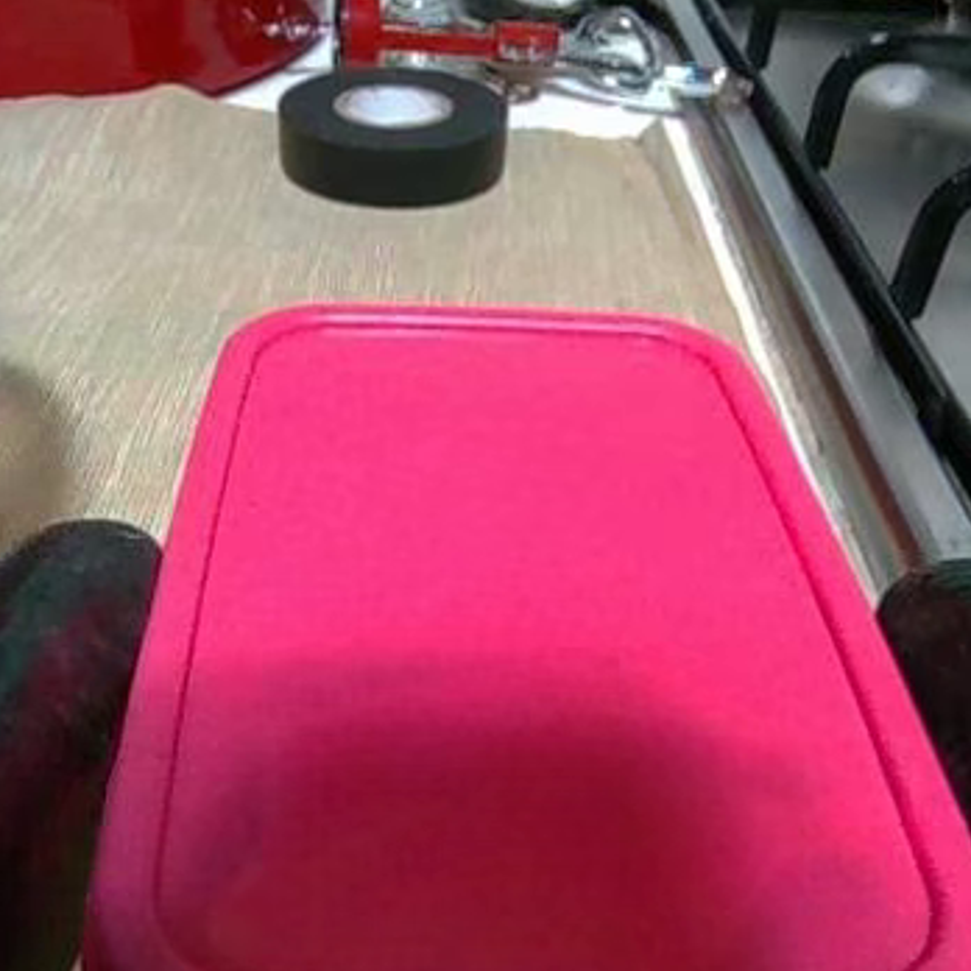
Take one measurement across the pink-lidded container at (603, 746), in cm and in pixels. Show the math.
Real size ≈ 5.6 cm
Opposite edges: (124, 746), (927, 746)
Apparent size = 927 - 124 = 803 px
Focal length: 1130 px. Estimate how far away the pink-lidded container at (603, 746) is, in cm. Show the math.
Depth = focal length * real size / apparent size = 1130 * 5.6 / 803 = 7.9 cm
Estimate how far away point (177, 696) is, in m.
0.081
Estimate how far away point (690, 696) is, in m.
0.083
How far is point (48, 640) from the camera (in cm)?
7.7
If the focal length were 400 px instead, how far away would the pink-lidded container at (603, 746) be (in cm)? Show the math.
Depth = focal length * real size / apparent size = 400 * 5.6 / 803 = 2.8 cm
